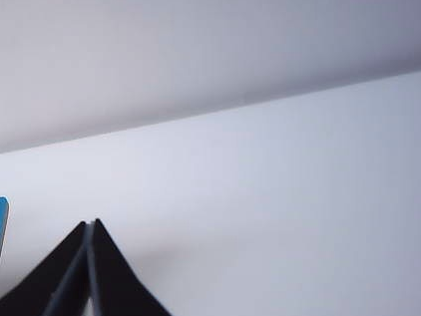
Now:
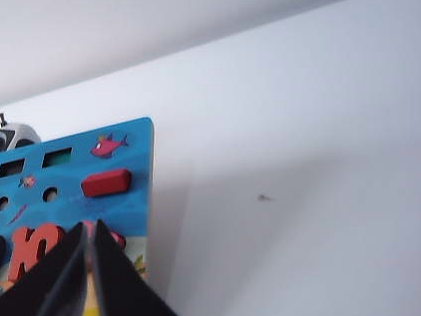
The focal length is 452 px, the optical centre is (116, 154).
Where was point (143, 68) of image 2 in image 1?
[9, 155]
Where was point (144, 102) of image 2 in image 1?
[6, 188]
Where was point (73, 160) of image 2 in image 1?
out of view
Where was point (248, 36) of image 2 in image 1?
[112, 136]
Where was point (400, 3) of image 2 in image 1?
[237, 123]
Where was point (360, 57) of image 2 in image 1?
[204, 163]
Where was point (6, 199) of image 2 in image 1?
out of view
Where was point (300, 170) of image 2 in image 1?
[148, 261]
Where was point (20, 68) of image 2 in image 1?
out of view
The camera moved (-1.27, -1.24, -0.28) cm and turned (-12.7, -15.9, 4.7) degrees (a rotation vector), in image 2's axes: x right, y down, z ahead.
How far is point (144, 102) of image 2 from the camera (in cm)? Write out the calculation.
Match in image 1: (6, 188)
Lens distortion: small
Without the rotation = (6, 188) rotated by (12.7, 15.9, -4.7) degrees = (133, 91)
Disparity in x = 133 - 144 = -11 px
Pixels from centre = 133 - 116 = 17 px
Depth = (focal length * move right - pixels from centre * move ahead) / disparity = (452 * (-1.27) - 17 * (-0.28)) / (-11) = (-574.04 - (-4.76)) / (-11) = -569.28 / (-11) = 51.8 cm
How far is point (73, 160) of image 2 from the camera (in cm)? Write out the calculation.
Match in image 1: out of view, so can't triangulate
Estimated depth: about 34.8 cm
